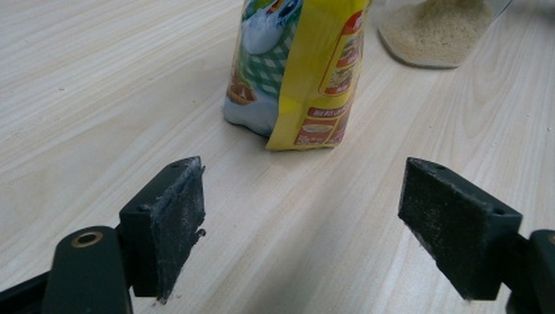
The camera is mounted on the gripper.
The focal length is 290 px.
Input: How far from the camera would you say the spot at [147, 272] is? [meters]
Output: Approx. 0.067 m.
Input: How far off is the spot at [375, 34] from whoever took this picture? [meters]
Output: Approx. 0.263 m.
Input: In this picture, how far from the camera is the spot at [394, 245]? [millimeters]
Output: Approx. 146 mm.
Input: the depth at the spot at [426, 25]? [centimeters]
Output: Approx. 22.5 cm.
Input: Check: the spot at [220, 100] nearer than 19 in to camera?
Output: Yes.
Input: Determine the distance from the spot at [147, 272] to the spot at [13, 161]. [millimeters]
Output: Approx. 136 mm.
